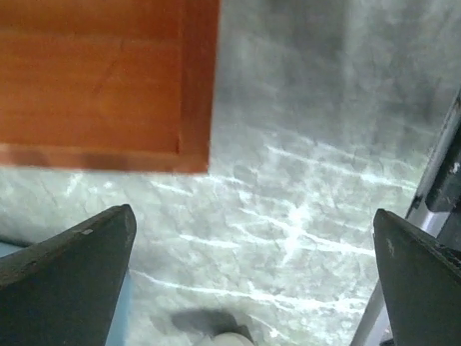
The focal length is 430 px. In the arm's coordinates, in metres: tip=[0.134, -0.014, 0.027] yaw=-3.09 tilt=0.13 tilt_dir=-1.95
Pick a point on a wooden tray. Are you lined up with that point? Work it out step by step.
Wooden tray: at (32, 29)
Going straight down, the gripper lands at: (251, 166)
Error right in the image ≈ -0.061 m
Error up in the image ≈ 0.059 m
Image right, in the arm's axes = (cos(yaw), sin(yaw)) = (cos(-3.09), sin(-3.09)) = (-0.999, -0.052)
Image up, in the arm's axes = (-sin(yaw), cos(yaw)) = (0.052, -0.999)
Move = error right · image right + error up · image up = -0.061 · (-0.999, -0.052) + 0.059 · (0.052, -0.999) = (0.064, -0.056) m
Goal = tip + move = (0.134, -0.014) + (0.064, -0.056) = (0.198, -0.070) m
Distance to move = √(0.064² + (-0.056)²) = 0.085 m
Lined up (within 0.02 m)? 0.085 ≥ 0.02, so no
